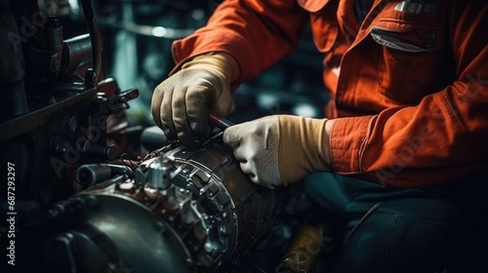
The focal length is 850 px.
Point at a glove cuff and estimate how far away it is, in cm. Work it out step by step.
Location: (301, 147)
Opposite edges: (300, 178), (302, 117)
Apparent size = √((302 − 300)² + (178 − 117)²) = 61 px
Actual size ≈ 9.8 cm
Depth = focal length × actual size / apparent size = 850 × 9.8 / 61 = 136.6 cm
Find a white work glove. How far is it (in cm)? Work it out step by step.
Location: (279, 148)
Opposite edges: (223, 141), (327, 149)
Apparent size = √((327 − 223)² + (149 − 141)²) = 104 px
Actual size ≈ 16.4 cm
Depth = focal length × actual size / apparent size = 850 × 16.4 / 104 = 134.0 cm
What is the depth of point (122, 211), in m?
1.134
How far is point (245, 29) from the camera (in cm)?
167.6
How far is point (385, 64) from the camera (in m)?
1.444
